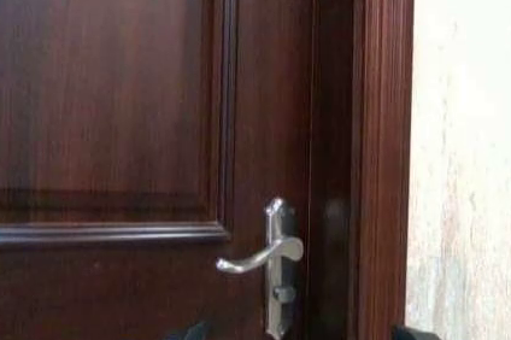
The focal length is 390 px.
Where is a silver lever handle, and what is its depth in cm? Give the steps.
Position in the image: (288, 247)
Edge pixels: (216, 266), (303, 246)
Size in the image = √((303 − 216)² + (266 − 246)²) = 89 px
True size ≈ 11.6 cm
Distance from the camera = focal length × true size ÷ size in the image = 390 × 11.6 ÷ 89 = 50.8 cm
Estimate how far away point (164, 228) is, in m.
0.475
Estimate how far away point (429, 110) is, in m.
0.533
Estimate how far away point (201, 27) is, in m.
0.492
